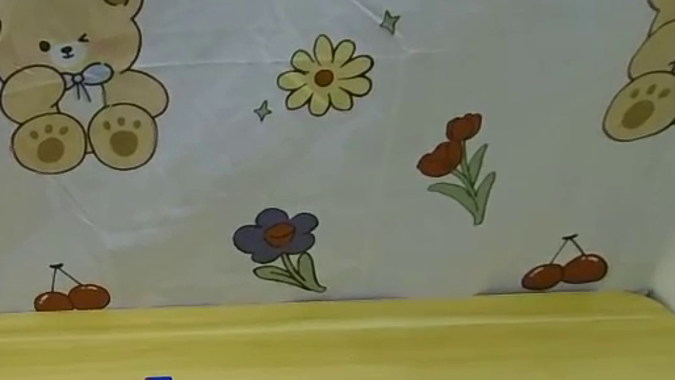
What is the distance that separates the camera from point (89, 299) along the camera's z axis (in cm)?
71.4

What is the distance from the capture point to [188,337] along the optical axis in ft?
2.313

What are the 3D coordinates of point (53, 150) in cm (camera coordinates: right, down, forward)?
(-29.6, -5.1, 61.3)

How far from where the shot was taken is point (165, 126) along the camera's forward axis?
642 mm

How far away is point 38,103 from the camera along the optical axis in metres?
0.570

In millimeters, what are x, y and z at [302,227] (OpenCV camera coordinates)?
(-41, 48, 728)

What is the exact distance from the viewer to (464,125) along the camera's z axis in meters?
0.718

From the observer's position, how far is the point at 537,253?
848mm

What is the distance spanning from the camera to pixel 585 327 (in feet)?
2.707

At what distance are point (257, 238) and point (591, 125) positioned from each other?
370 mm

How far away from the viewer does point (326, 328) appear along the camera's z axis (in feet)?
2.468

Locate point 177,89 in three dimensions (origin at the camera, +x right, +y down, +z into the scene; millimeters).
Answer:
(-160, -115, 623)

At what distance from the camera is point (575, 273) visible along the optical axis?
876 millimetres
